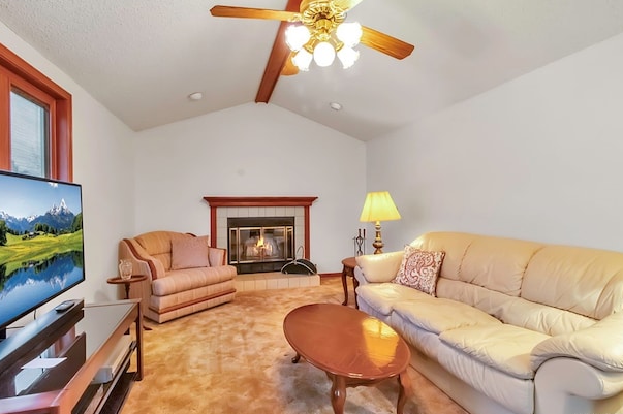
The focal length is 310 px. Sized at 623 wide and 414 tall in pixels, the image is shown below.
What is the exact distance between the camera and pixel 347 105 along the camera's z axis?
167 inches

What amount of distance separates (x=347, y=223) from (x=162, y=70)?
3.61 metres

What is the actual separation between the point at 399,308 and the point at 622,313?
1240mm

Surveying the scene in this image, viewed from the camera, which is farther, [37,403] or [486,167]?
[486,167]

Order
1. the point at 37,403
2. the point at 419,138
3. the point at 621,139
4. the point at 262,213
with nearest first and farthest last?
the point at 37,403, the point at 621,139, the point at 419,138, the point at 262,213

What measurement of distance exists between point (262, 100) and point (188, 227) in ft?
7.43

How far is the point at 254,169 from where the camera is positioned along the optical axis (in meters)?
5.02

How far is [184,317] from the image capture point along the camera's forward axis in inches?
134

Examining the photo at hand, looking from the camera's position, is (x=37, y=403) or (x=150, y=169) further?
(x=150, y=169)

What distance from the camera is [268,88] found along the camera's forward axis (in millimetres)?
4331

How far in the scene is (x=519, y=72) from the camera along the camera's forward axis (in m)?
2.64

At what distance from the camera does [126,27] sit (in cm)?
210

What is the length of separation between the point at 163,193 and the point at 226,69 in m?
2.15

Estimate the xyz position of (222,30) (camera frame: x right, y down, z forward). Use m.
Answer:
(-0.73, -1.44, 2.57)

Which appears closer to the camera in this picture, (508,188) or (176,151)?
(508,188)

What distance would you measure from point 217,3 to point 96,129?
1.87 m

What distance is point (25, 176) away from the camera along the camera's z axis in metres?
1.44

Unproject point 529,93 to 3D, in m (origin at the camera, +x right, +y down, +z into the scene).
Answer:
(1.77, -0.92, 2.60)

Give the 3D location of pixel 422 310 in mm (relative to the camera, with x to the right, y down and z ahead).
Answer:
(791, 742, 2258)

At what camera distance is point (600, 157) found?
2.16 metres

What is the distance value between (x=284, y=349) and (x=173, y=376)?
0.87 metres

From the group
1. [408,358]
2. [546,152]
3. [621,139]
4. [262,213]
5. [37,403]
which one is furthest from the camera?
[262,213]

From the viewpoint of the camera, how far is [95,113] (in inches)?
122
